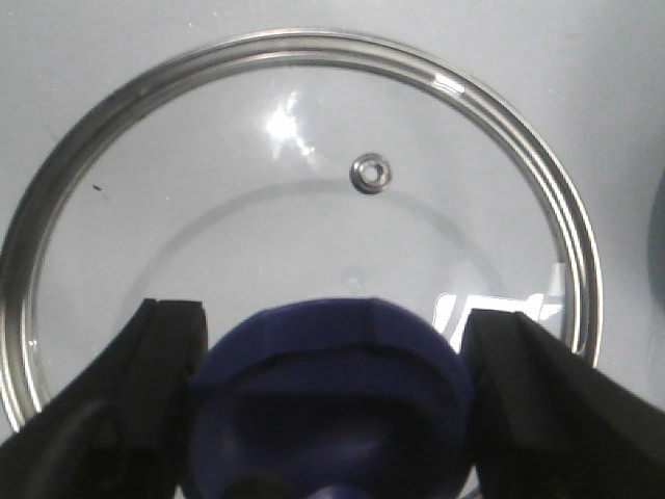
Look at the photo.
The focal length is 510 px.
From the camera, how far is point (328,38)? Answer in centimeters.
About 18 centimeters.

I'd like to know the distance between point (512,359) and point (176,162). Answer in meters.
About 0.15 meters.

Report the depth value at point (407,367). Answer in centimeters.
About 9 centimeters.

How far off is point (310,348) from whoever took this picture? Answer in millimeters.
About 89 millimeters.

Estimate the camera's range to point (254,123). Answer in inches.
About 8 inches.

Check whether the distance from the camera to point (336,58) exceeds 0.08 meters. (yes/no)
Yes.

